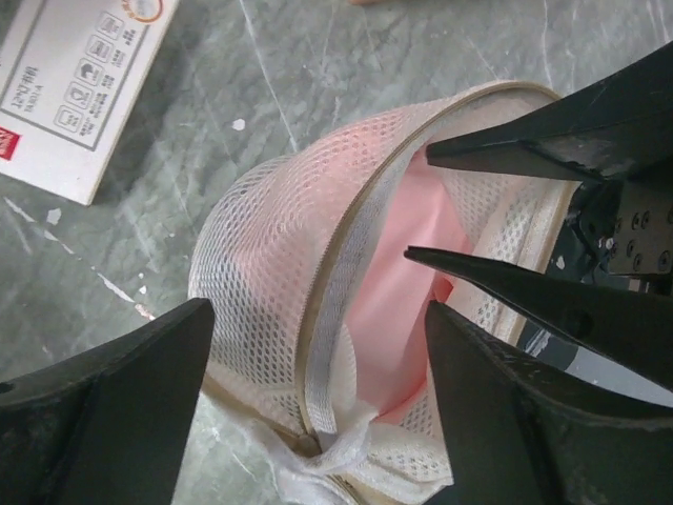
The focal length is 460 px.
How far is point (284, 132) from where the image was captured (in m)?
0.281

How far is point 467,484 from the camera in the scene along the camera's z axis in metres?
0.103

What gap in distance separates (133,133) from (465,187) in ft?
0.593

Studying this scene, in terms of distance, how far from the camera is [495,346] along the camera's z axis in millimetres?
102

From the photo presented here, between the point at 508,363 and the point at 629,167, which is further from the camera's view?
the point at 629,167

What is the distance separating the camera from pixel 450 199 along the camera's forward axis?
0.232 meters

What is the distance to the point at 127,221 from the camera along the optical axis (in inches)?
9.99

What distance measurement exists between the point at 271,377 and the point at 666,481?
0.374ft

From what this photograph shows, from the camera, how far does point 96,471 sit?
7.8cm

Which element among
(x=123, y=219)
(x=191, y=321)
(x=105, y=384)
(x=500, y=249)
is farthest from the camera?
(x=123, y=219)

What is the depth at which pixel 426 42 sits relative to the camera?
0.310 m

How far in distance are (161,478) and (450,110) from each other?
143 millimetres

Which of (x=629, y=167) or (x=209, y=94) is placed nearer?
(x=629, y=167)

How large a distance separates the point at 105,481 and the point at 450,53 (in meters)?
0.322

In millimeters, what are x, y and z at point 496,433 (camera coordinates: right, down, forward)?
(30, 34, 84)

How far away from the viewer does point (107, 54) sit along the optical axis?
209mm

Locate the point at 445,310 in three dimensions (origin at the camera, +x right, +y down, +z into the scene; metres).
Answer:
(0.031, 0.017, 0.129)
